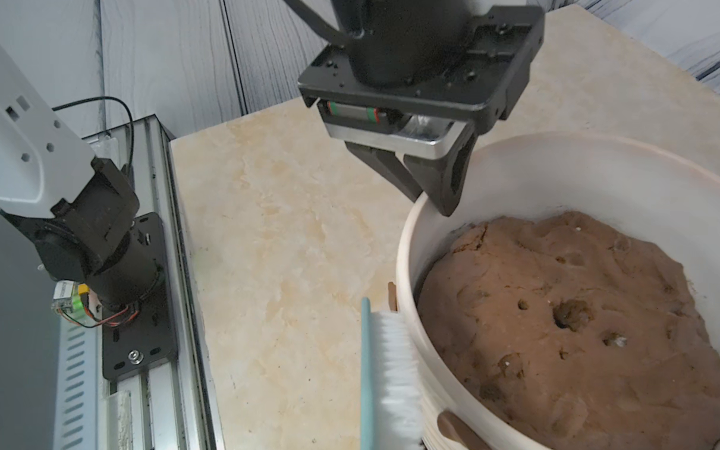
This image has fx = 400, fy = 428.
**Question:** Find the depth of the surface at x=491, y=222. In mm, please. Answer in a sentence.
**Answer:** The surface at x=491, y=222 sits 285 millimetres from the camera.

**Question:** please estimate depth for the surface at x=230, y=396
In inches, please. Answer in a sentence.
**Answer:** In camera coordinates, the surface at x=230, y=396 has a depth of 14.0 inches.

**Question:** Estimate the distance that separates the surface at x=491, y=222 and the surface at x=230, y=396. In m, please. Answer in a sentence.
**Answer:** Measured in 3D, the distance from the surface at x=491, y=222 to the surface at x=230, y=396 is 0.268 metres.

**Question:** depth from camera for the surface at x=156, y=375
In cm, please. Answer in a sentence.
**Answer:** The distance from the camera to the surface at x=156, y=375 is 37.6 centimetres.

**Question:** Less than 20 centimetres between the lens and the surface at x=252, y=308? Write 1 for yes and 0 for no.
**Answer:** 0

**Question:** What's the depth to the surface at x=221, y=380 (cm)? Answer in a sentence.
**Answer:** The camera sees the surface at x=221, y=380 at a depth of 36.4 centimetres.

